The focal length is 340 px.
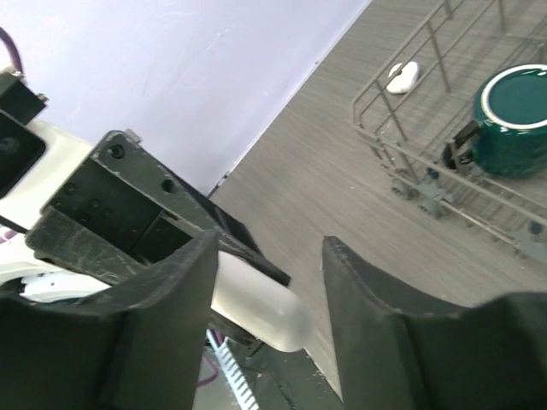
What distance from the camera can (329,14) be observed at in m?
0.726

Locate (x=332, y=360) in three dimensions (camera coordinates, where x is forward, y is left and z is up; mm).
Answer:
(425, -73, -199)

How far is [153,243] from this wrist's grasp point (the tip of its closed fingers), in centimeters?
8.8

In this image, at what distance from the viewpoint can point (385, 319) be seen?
7.0cm

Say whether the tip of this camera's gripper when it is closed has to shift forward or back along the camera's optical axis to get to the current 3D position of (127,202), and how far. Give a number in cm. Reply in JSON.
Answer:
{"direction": "forward", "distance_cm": 4.2}

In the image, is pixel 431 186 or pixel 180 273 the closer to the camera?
pixel 180 273

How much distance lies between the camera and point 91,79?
1.854 ft

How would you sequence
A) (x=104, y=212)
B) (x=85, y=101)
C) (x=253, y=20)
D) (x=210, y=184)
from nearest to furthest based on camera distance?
(x=104, y=212) → (x=85, y=101) → (x=253, y=20) → (x=210, y=184)

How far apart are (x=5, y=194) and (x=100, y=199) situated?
0.047 m

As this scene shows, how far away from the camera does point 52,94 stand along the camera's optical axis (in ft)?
1.800

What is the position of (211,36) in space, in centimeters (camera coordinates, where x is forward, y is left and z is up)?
(62.7, 11.9, 31.8)

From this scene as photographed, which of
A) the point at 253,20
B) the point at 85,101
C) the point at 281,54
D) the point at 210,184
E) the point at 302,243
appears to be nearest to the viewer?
the point at 302,243

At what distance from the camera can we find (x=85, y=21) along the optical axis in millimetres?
520

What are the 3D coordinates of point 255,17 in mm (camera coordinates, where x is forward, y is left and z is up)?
(651, 38, 366)

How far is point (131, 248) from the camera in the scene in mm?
197

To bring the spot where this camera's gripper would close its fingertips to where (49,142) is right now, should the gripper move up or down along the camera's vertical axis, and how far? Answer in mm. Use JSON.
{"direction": "up", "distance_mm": 52}

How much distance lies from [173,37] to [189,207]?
0.535 meters

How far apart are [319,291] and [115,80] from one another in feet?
1.631

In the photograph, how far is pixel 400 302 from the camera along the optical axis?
75 millimetres

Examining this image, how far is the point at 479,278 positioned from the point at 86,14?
2.167 ft

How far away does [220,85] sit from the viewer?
0.688 metres

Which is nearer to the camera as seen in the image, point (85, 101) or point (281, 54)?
point (85, 101)

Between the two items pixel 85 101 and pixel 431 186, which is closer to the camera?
pixel 431 186

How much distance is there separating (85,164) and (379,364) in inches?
6.79

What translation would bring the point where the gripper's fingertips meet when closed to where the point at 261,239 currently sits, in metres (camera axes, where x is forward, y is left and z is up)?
(0.431, 0.019, -0.043)

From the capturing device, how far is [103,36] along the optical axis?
542mm

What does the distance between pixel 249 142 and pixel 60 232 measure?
654mm
